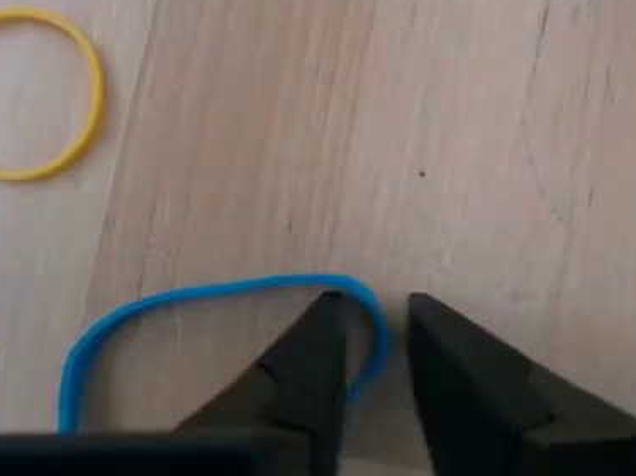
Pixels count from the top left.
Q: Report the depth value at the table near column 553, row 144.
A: 10.2 cm
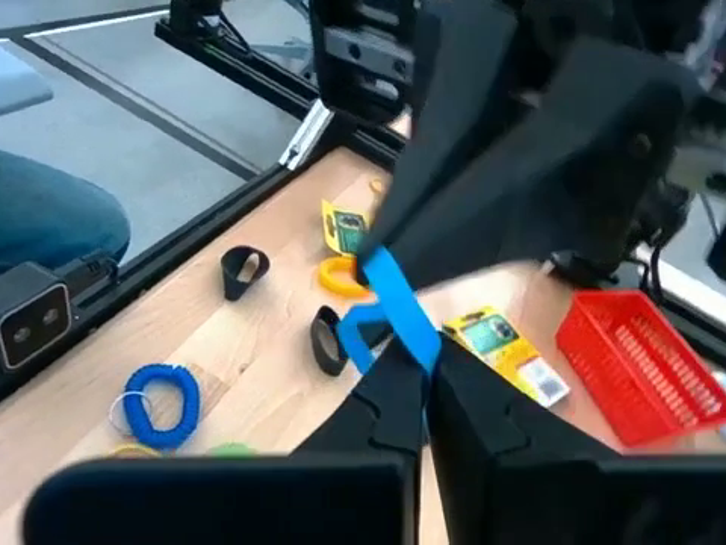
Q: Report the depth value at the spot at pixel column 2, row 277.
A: 27.1 cm
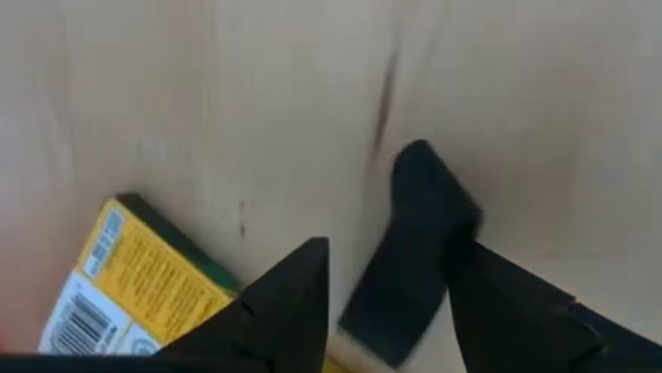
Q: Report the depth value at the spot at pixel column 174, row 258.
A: 13.7 cm
